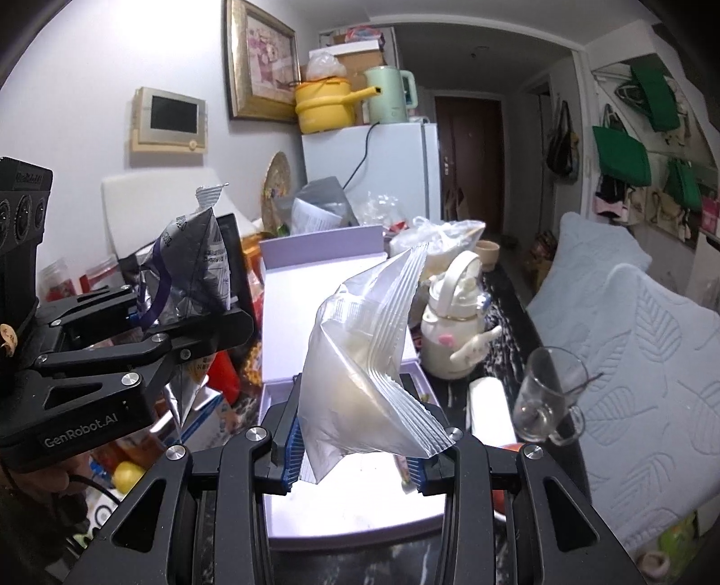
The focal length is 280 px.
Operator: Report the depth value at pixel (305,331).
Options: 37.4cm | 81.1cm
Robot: 37.4cm
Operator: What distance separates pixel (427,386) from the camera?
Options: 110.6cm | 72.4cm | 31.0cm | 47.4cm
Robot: 31.0cm
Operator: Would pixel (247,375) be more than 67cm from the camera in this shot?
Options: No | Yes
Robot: No
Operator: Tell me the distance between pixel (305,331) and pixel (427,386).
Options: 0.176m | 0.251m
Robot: 0.176m
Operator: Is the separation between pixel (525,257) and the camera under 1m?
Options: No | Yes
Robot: No
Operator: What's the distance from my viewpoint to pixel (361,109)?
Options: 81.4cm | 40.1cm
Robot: 81.4cm
